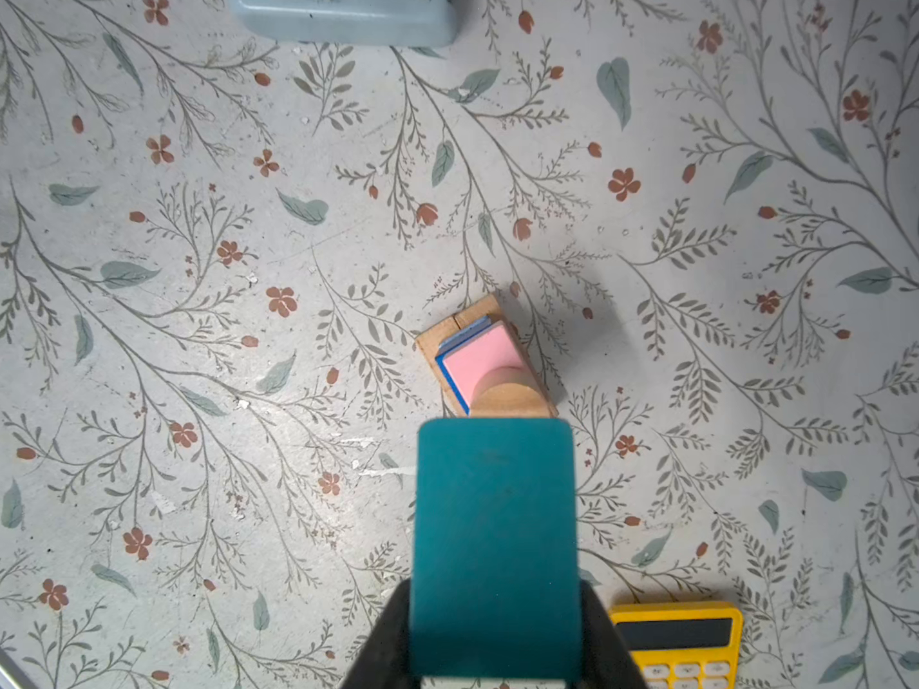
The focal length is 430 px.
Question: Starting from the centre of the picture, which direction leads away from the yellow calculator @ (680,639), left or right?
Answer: left

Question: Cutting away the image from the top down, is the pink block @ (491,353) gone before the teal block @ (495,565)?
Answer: yes

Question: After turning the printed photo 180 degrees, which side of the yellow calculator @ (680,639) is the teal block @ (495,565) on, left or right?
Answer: right

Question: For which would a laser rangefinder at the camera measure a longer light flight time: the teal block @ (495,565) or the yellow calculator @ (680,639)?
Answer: the yellow calculator

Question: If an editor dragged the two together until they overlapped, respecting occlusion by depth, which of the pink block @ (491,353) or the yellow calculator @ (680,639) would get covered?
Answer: the yellow calculator

